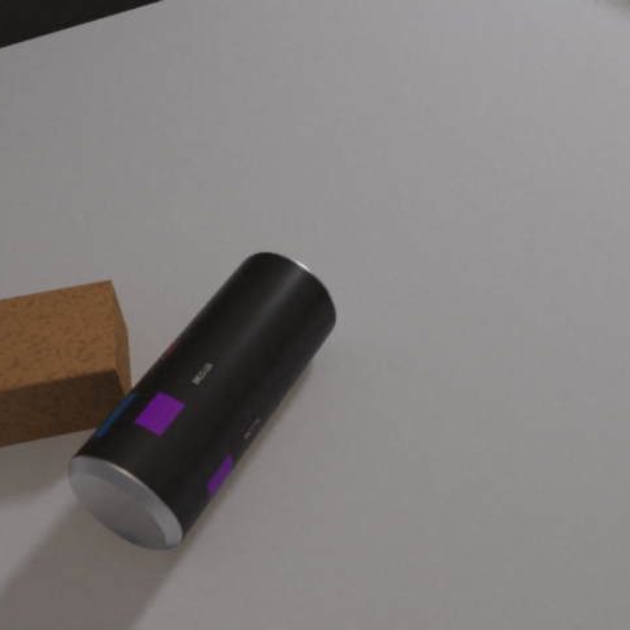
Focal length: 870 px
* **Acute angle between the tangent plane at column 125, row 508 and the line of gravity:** 0 degrees
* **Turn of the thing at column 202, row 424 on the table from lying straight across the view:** 61 degrees
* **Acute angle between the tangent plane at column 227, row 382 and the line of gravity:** 54 degrees
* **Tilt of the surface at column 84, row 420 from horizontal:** 90 degrees
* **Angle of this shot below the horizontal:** 45 degrees
